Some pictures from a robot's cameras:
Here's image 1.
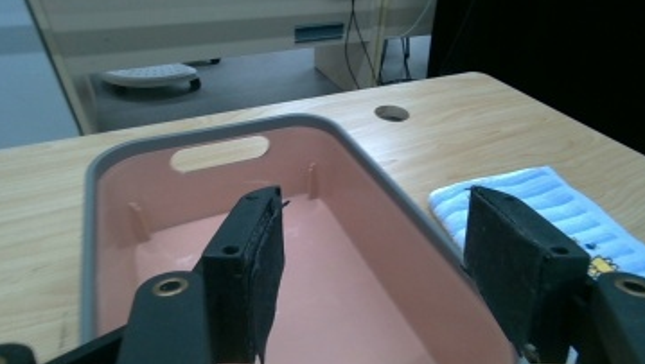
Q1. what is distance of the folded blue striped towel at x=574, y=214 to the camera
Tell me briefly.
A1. I'd say 0.369 metres.

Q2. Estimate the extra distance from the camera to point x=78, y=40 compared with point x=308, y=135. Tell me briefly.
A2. Depth difference is 0.869 metres.

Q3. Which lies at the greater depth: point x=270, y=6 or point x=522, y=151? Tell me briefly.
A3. I think point x=270, y=6.

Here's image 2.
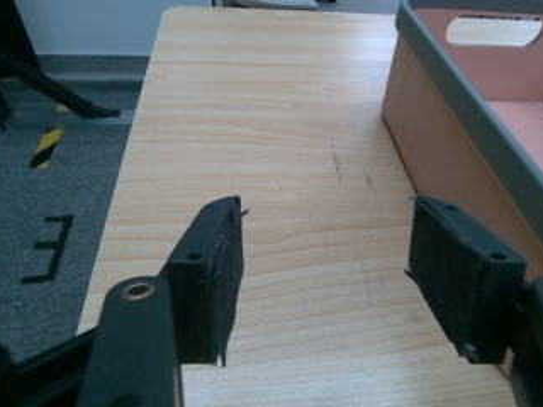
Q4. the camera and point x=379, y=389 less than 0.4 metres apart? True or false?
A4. true

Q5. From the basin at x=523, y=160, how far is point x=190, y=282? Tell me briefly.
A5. They're about 0.137 metres apart.

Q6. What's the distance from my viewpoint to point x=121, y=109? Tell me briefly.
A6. The camera is 1.281 metres from point x=121, y=109.

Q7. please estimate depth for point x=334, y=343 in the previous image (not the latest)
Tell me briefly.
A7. Roughly 0.269 metres.

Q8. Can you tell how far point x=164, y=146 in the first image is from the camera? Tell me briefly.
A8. About 0.316 metres from the camera.

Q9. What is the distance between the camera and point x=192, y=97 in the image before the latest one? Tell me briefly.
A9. 1.834 metres, roughly.

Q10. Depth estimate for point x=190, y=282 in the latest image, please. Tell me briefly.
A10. 0.071 metres or so.

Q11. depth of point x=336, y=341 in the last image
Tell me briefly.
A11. It's 0.180 metres away.

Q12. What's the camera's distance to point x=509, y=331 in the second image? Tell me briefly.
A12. Looks like 0.070 metres.

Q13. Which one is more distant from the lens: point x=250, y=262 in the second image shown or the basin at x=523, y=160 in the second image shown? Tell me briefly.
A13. I'd go with point x=250, y=262 in the second image shown.

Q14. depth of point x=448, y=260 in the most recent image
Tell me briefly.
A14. Maybe 0.081 metres.

